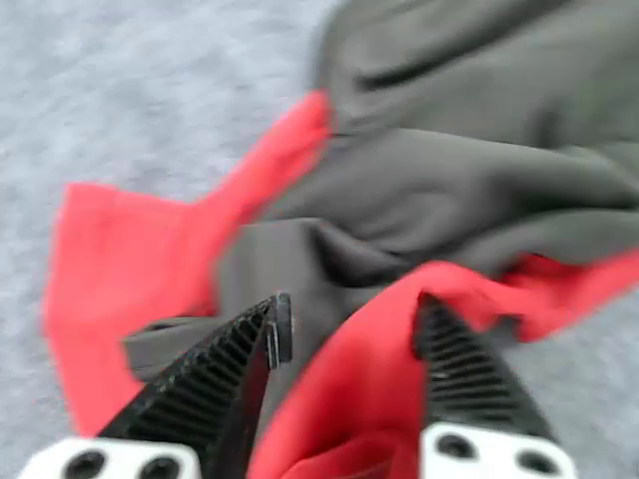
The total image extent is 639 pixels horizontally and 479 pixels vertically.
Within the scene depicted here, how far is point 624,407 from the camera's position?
19.8 cm

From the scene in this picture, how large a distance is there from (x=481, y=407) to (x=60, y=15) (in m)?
0.248

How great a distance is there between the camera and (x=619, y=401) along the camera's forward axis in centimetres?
19.8

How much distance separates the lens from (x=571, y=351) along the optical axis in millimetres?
200

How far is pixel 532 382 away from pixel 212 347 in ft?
0.522

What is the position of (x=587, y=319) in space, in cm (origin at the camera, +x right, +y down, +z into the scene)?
(12.2, 3.7, 19.8)

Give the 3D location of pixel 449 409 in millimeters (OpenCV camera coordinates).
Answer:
(26, 32, 83)

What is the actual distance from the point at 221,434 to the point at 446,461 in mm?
39

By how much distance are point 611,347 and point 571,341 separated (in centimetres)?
1.8

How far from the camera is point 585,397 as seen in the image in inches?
7.83

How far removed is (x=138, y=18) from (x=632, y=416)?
0.292 metres

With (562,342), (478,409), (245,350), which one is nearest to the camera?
(478,409)

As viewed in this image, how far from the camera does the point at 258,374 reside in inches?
4.31

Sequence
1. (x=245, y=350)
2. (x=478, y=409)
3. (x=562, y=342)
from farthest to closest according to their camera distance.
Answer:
(x=562, y=342) → (x=245, y=350) → (x=478, y=409)

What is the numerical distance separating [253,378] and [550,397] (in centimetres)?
15.7

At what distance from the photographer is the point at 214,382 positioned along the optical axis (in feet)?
0.309

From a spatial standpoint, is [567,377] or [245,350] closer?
[245,350]

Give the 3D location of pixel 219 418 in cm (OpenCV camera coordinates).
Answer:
(-1.6, 3.5, 8.6)

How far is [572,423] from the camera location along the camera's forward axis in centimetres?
19.8

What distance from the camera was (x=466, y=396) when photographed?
3.39 inches

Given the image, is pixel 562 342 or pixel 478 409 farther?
pixel 562 342

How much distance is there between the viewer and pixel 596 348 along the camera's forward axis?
0.200 meters
